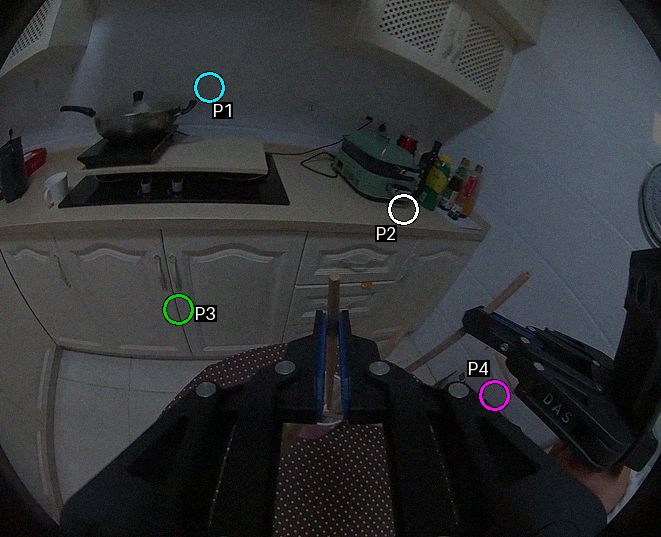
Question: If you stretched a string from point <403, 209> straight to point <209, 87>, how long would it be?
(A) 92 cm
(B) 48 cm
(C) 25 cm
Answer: A

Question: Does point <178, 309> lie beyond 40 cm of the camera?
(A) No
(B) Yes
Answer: B

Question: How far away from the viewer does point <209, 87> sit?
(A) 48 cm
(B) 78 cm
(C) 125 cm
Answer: B

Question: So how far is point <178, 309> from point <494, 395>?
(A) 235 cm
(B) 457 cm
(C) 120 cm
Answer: C

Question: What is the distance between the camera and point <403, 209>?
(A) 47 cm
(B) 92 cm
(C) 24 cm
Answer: B

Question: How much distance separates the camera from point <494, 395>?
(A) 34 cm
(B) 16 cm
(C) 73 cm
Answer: C

